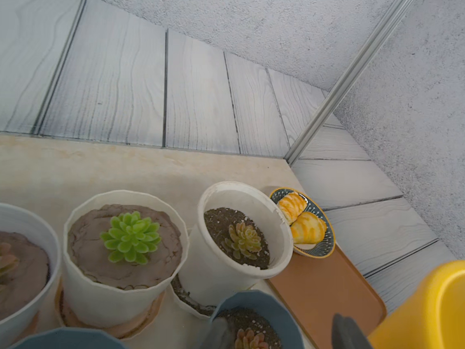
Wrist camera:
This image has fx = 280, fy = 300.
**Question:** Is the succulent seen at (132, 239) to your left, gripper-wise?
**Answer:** Yes.

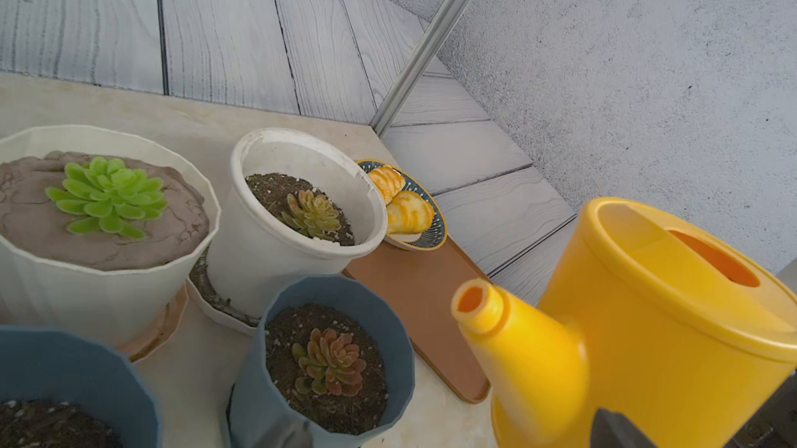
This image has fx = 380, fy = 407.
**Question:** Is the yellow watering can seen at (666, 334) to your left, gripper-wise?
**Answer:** No.

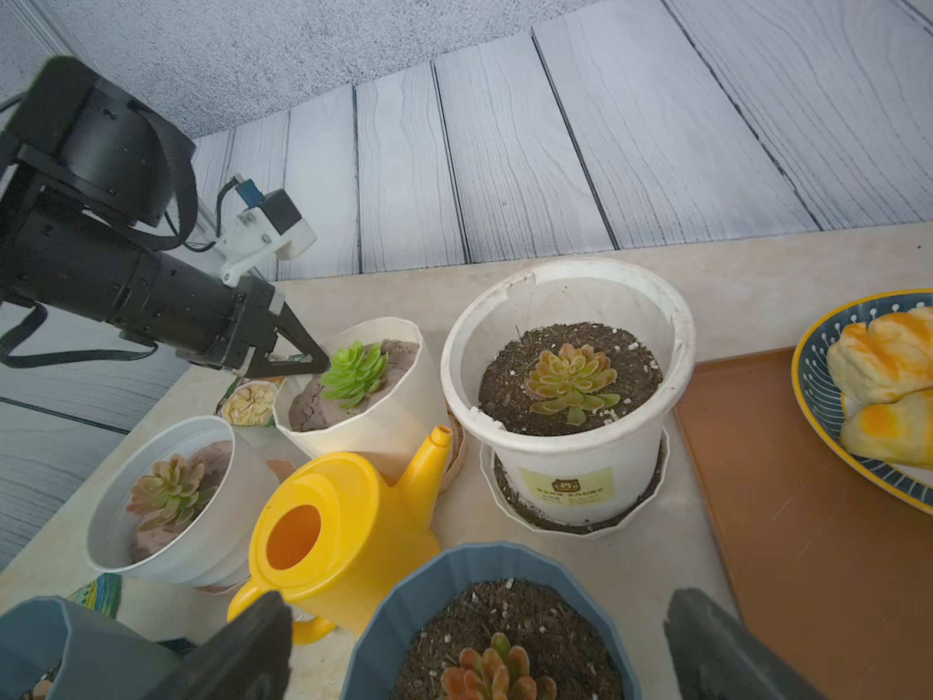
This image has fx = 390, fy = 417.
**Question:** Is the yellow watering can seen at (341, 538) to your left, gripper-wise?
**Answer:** Yes.

